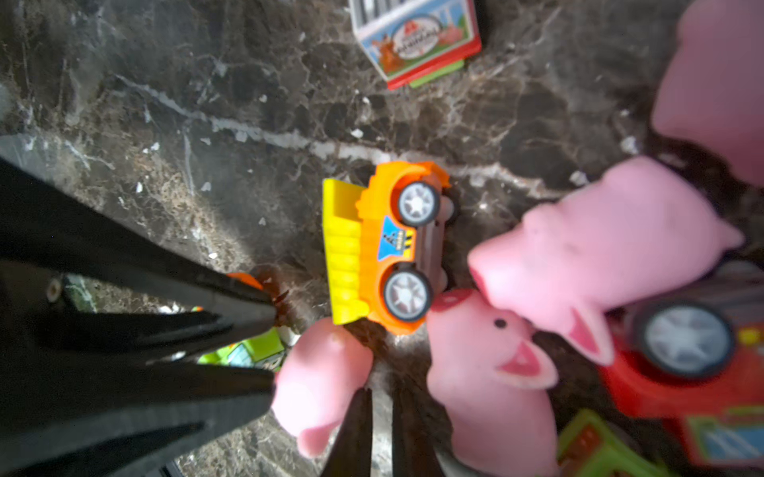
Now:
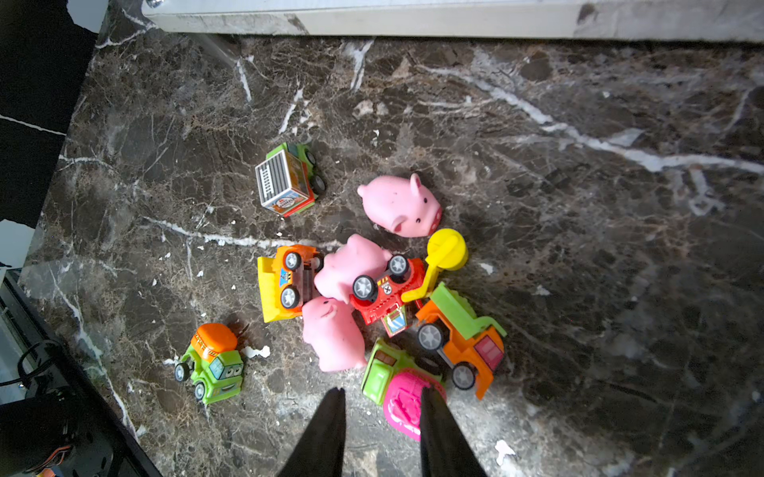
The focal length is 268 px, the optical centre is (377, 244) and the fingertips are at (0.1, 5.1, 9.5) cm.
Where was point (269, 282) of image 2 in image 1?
[348, 241]
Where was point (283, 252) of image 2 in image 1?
[394, 177]
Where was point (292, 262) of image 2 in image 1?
[418, 207]
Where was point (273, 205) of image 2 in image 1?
[382, 44]
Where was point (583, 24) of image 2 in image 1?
out of view
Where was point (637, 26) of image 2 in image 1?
out of view
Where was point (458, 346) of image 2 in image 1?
out of view
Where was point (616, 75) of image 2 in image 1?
out of view
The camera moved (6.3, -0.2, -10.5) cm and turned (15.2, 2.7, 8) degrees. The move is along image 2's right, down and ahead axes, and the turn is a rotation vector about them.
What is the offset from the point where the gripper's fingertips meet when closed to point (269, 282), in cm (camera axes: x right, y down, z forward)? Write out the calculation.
In image 1: (348, 241)
Lens distortion: small
Without the rotation = (348, 241) rotated by (-15.2, -2.7, -8) degrees = (339, 319)
Shift in x = 339 − 269 = 70 px
Pixels from centre = 339 − 377 = -38 px
Depth = (focal length × move right − pixels from centre × move ahead) ÷ shift = (268 × 6.3 − (-38) × (-10.5)) ÷ 70 = (1688.4 − 399) ÷ 70 = 1289.4 ÷ 70 = 18.4 cm
Right of the camera ≈ -7.4 cm
Down from the camera ≈ 2.4 cm
Offset = (right, down, depth) − fingertips = (-7.4, 2.4, 18.4) − (0.1, 5.1, 9.5) = (-7.5, -2.7, 8.9) cm
Would closing now pinch that exact spot? no
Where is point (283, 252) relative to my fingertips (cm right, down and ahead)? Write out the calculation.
In image 1: (394, 177)
Lens distortion: small
Without the rotation = (394, 177) rotated by (-15.2, -2.7, -8) degrees = (377, 248)
Shift in x = 377 − 283 = 94 px
Pixels from centre = 377 − 377 = 0 px
Depth = (focal length × move right − pixels from centre × move ahead) ÷ shift = (268 × 6.3 − 0 × (-10.5)) ÷ 94 = (1688.4 − 0) ÷ 94 = 1688.4 ÷ 94 = 18.0 cm
Right of the camera = (x − centre x) × depth ÷ focal length = (283 − 377) × 18.0 ÷ 268 = -6.3 cm
Down from the camera = (y − centre y) × depth ÷ focal length = (252 − 244) × 18.0 ÷ 268 = 0.5 cm
Offset = (right, down, depth) − fingertips = (-6.3, 0.5, 18.0) − (0.1, 5.1, 9.5) = (-6.4, -4.6, 8.5) cm
Would closing now pinch that exact spot? no
